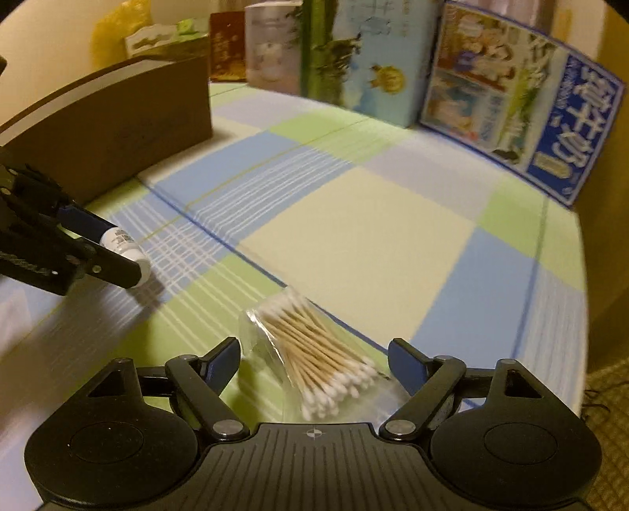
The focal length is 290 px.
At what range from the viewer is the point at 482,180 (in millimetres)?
319

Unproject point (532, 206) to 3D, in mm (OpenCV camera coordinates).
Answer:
(285, -85, 298)

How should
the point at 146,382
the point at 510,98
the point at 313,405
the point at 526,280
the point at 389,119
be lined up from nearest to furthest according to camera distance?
the point at 146,382, the point at 313,405, the point at 526,280, the point at 510,98, the point at 389,119

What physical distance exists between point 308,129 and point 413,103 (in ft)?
0.536

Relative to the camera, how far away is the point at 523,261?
0.232 meters

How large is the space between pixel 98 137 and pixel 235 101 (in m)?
0.285

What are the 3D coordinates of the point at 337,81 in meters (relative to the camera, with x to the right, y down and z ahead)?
(0.039, -0.306, 0.401)

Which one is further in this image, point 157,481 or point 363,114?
point 363,114

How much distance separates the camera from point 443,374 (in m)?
0.082

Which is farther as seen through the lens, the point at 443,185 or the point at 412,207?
the point at 443,185

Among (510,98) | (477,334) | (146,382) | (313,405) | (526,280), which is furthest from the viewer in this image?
(510,98)

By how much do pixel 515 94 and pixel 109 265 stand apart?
0.480m

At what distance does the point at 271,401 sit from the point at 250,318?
48 mm

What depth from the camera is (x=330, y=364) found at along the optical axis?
0.490 feet

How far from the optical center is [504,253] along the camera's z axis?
0.236 meters

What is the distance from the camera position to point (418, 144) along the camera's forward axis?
365 mm

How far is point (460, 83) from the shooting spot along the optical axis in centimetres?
32.2

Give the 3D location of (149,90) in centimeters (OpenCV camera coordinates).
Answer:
(-17.9, -19.8, 23.8)

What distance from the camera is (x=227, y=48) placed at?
1.520 feet

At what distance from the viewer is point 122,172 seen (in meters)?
0.277

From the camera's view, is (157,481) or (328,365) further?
(328,365)

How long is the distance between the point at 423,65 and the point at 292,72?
0.756ft

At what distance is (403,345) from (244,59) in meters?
0.616
